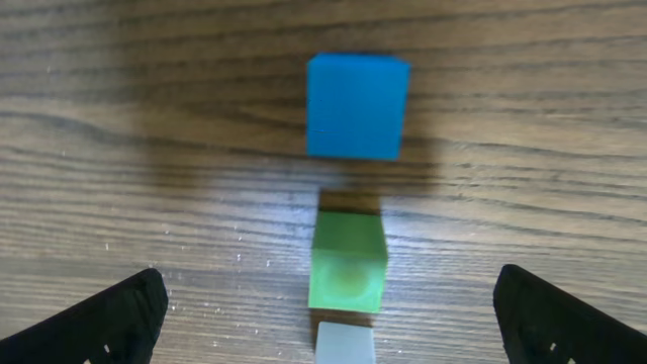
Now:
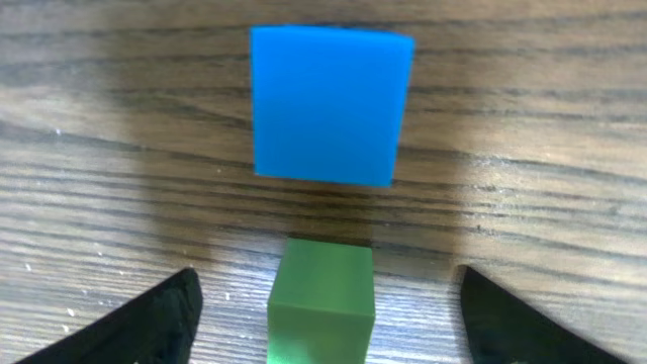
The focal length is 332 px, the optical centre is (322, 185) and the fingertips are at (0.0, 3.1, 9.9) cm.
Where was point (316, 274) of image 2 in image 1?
[344, 233]
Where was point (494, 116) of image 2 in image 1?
[465, 113]
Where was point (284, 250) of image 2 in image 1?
[315, 221]
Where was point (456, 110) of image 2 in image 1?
[438, 109]
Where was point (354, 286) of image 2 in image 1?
[372, 241]
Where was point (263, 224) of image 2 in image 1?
[298, 201]
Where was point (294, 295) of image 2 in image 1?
[331, 245]
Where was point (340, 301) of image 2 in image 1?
[363, 248]
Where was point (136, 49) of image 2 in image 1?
[211, 74]
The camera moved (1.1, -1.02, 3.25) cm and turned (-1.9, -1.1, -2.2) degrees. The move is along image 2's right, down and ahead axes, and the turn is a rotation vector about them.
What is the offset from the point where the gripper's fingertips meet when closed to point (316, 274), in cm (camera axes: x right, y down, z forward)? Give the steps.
Same point in image 1: (344, 233)
Lens distortion: small
With the camera's turn undone = (344, 233) rotated by (1.9, 1.1, 2.2) degrees = (349, 223)
Shift in y = 223 − 274 = -51 px
Pixels from centre = 223 − 185 = 38 px
Depth = (focal length × move down − pixels from centre × move ahead) / shift = (332 × (-1.02) − 38 × 3.25) / (-51) = (-338.64 − 123.5) / (-51) = -462.14 / (-51) = 9.1 cm
Right of the camera = (x − centre x) × depth / focal length = (316 − 322) × 9.1 / 332 = -0.2 cm
Down from the camera = (y − centre y) × depth / focal length = (274 − 185) × 9.1 / 332 = 2.4 cm
From the fingertips = (right, down, depth) − fingertips = (-0.2, 2.4, 9.1) − (0.0, 3.1, 9.9) = (-0.2, -0.7, -0.8) cm
Between the fingers? yes
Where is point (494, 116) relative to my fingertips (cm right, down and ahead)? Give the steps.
Same point in image 1: (465, 113)
Lens distortion: small
With the camera's turn undone = (465, 113) rotated by (1.9, 1.1, 2.2) degrees = (477, 106)
Shift in x = 477 − 494 = -17 px
Pixels from centre = 477 − 322 = 155 px
Depth = (focal length × move right − pixels from centre × move ahead) / shift = (332 × 1.1 − 155 × 3.25) / (-17) = (365.2 − 503.75) / (-17) = -138.55 / (-17) = 8.2 cm
Right of the camera = (x − centre x) × depth / focal length = (494 − 322) × 8.2 / 332 = 4.2 cm
Down from the camera = (y − centre y) × depth / focal length = (116 − 185) × 8.2 / 332 = -1.7 cm
From the fingertips = (right, down, depth) − fingertips = (4.2, -1.7, 8.2) − (0.0, 3.1, 9.9) = (4.2, -4.8, -1.7) cm
Between the fingers? no
